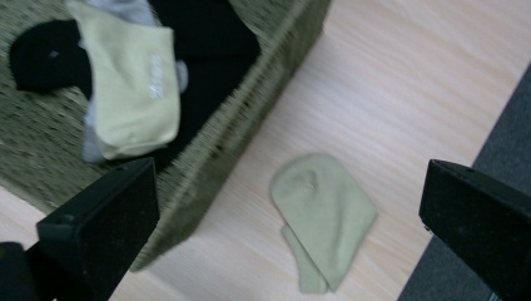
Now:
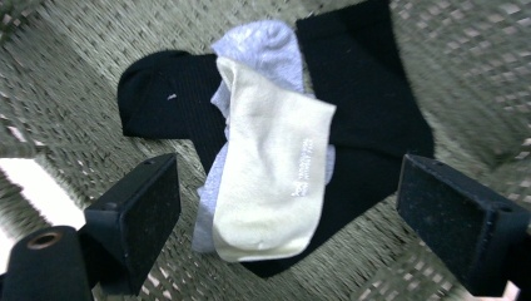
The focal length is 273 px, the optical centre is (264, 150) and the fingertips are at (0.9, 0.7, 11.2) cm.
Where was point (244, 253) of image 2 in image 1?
[123, 149]
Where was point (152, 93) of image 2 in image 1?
[37, 55]
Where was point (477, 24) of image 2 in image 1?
out of view
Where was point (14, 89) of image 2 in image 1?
out of view
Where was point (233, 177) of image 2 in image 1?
[102, 92]
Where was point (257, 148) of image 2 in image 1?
[113, 65]
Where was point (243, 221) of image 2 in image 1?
[117, 125]
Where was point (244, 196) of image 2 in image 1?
[114, 106]
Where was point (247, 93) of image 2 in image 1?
[92, 23]
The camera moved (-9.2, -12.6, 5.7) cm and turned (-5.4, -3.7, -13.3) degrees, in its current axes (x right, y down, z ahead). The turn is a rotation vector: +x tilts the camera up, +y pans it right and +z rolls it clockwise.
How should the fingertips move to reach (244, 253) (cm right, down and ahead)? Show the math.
Same point in image 1: (123, 149)
Lens distortion: small
Without the rotation = (123, 149) rotated by (5.4, 3.7, 13.3) degrees = (150, 94)
Shift in y = 94 - 253 = -159 px
Pixels from centre = 94 - 150 = -56 px
Depth = (focal length * move down - pixels from centre * move ahead) / shift = (273 * (-12.6) - (-56) * 5.7) / (-159) = (-3439.8 - (-319.2)) / (-159) = -3120.6 / (-159) = 19.6 cm
Right of the camera = (x - centre x) * depth / focal length = (244 - 264) * 19.6 / 273 = -1.4 cm
Down from the camera = (y - centre y) * depth / focal length = (253 - 150) * 19.6 / 273 = 7.4 cm
From the fingertips = (right, down, depth) - fingertips = (-1.4, 7.4, 19.6) - (0.9, 0.7, 11.2) = (-2.3, 6.7, 8.4) cm
Between the fingers? no
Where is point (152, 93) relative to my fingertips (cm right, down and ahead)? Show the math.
Same point in image 1: (37, 55)
Lens distortion: small
Without the rotation = (37, 55) rotated by (5.4, 3.7, 13.3) degrees = (86, -18)
Shift in y = -18 - 93 = -111 px
Pixels from centre = -18 - 150 = -168 px
Depth = (focal length * move down - pixels from centre * move ahead) / shift = (273 * (-12.6) - (-168) * 5.7) / (-111) = (-3439.8 - (-957.6)) / (-111) = -2482.2 / (-111) = 22.4 cm
Right of the camera ~ -9.3 cm
Down from the camera ~ -4.7 cm
From the fingertips = (right, down, depth) - fingertips = (-9.3, -4.7, 22.4) - (0.9, 0.7, 11.2) = (-10.2, -5.4, 11.2) cm
Between the fingers? no
